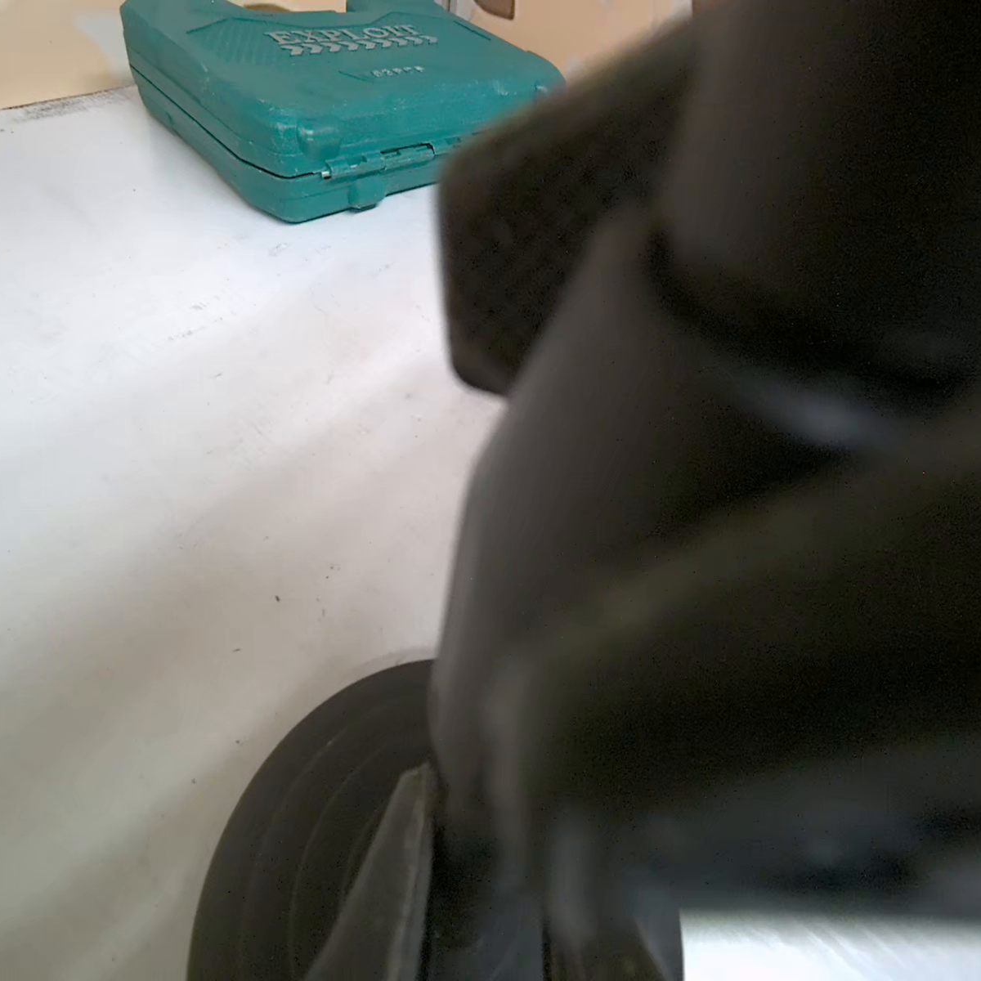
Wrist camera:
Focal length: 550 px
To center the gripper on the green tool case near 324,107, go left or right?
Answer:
Hmm, left.
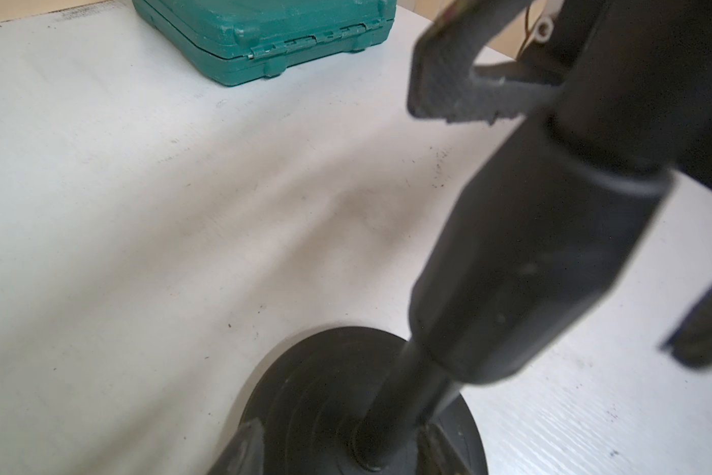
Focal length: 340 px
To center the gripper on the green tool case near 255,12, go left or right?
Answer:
Hmm, left.
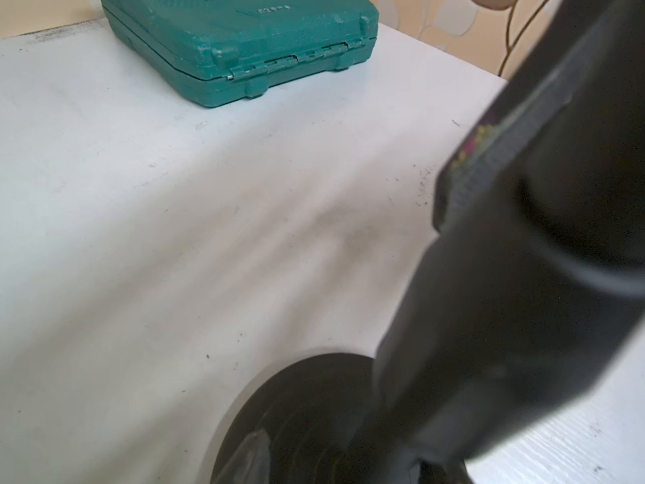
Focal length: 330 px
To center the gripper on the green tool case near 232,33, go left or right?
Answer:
Hmm, left.
